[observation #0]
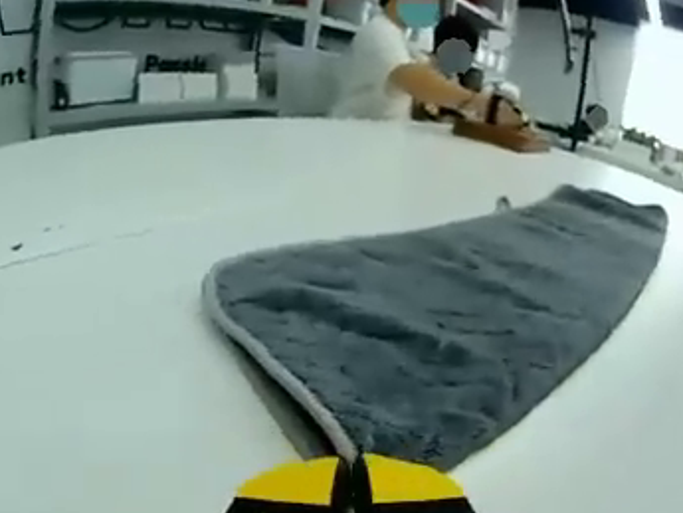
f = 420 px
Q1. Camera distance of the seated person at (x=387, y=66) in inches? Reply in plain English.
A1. Estimated at 55 in.

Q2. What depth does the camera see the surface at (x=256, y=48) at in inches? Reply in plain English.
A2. It's about 106 in away.

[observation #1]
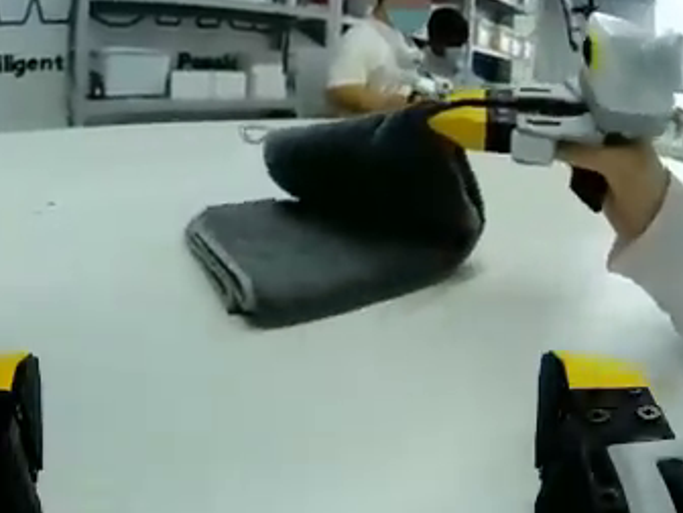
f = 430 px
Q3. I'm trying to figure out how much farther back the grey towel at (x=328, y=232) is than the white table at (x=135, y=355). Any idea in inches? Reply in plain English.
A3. 6 in, approximately.

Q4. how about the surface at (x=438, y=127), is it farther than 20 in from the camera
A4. no

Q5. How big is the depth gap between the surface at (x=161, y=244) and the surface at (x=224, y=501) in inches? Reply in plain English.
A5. Roughly 8 in.

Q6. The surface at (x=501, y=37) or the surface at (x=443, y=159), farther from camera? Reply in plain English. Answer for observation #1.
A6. The surface at (x=501, y=37) is deeper.

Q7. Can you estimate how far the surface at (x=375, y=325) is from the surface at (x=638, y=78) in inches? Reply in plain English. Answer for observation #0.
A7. Estimated: 260 in.

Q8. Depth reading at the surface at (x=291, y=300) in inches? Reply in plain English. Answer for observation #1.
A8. Close to 11 in.

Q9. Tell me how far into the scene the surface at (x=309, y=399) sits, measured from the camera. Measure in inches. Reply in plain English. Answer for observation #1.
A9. Approximately 8 in.

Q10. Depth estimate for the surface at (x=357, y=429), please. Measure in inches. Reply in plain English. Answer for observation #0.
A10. Around 5 in.

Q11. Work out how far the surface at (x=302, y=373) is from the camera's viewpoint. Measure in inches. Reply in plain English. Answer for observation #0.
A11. I'd estimate 6 in.

